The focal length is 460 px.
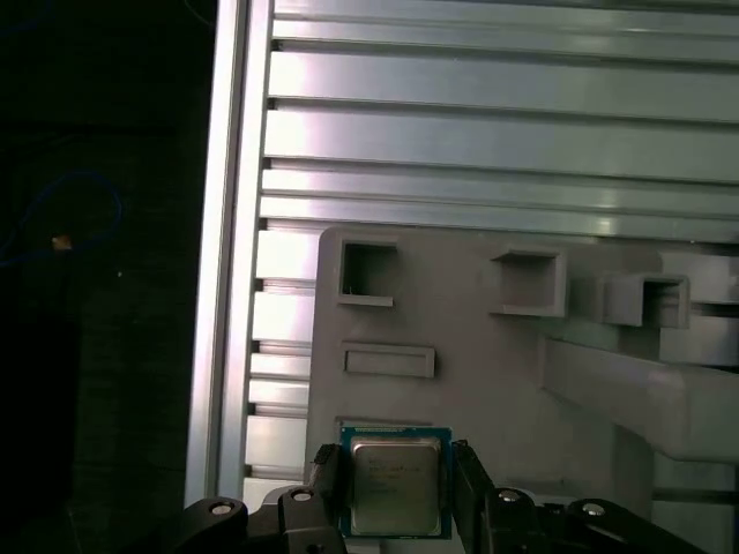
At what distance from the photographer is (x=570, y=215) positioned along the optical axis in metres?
0.29

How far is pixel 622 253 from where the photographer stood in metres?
0.29

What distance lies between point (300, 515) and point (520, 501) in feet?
0.17

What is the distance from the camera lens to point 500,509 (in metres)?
0.10

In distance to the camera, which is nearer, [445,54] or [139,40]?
[445,54]

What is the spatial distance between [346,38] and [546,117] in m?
0.14

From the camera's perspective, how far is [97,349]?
116.4 cm

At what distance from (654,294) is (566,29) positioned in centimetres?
18.3

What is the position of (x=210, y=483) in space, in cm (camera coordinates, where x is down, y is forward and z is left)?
(13.0, 29.3, 10.3)

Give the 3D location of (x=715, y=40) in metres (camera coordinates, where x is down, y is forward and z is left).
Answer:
(-0.160, 0.299, -0.228)

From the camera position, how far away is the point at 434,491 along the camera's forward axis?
144mm

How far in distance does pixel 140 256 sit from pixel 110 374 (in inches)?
12.24

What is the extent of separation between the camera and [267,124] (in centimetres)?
30.1

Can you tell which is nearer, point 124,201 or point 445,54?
point 445,54

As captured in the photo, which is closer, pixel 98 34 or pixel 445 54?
pixel 445 54

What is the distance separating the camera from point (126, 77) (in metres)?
1.20

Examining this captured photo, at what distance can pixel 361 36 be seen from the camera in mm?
302

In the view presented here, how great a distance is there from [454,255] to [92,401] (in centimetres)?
119.7

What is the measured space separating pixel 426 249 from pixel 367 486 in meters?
0.17

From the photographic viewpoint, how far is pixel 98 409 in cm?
115.4

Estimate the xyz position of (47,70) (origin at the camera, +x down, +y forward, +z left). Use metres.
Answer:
(-0.561, 1.198, 0.854)
